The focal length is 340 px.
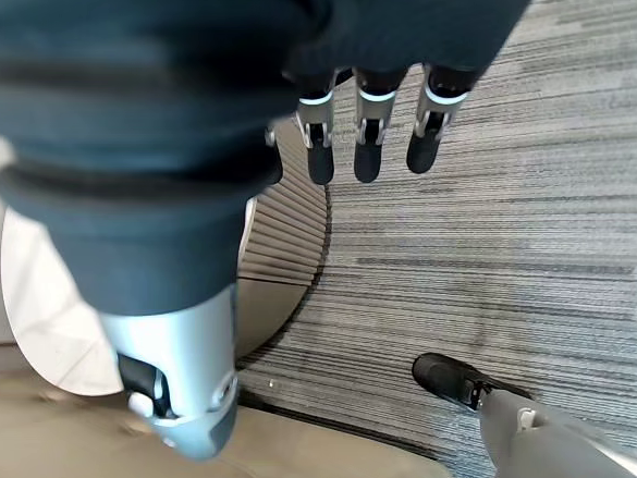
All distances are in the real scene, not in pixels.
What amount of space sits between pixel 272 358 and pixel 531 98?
66.7cm

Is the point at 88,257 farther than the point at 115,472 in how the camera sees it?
No

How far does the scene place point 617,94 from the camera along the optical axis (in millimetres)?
569

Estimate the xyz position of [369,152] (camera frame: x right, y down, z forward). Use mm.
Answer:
(26, -45, 182)

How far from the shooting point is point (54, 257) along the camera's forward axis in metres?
0.529

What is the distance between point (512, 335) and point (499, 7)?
0.600 meters

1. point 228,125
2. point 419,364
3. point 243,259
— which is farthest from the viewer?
point 419,364

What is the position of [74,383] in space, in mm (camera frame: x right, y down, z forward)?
(-343, 204, 463)

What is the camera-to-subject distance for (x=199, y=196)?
57 millimetres

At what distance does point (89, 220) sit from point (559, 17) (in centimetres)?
81.1

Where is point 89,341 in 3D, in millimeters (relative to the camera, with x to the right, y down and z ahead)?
(-323, 145, 468)

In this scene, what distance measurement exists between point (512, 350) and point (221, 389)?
0.593 m

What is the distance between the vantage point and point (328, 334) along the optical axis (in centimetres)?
66.0

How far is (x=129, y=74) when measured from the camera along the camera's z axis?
0.144ft

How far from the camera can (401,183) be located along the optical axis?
2.176 feet

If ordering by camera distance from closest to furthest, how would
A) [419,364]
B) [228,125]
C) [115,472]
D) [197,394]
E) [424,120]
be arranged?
[228,125], [197,394], [424,120], [115,472], [419,364]

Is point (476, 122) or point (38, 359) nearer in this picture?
point (38, 359)

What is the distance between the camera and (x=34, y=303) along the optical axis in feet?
1.721

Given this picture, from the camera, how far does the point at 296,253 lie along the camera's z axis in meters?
0.620

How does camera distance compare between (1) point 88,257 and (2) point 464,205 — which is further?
(2) point 464,205

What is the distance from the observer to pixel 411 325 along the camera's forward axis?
2.015 ft

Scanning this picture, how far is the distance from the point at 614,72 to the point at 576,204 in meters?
0.222

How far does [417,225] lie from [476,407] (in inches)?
11.97
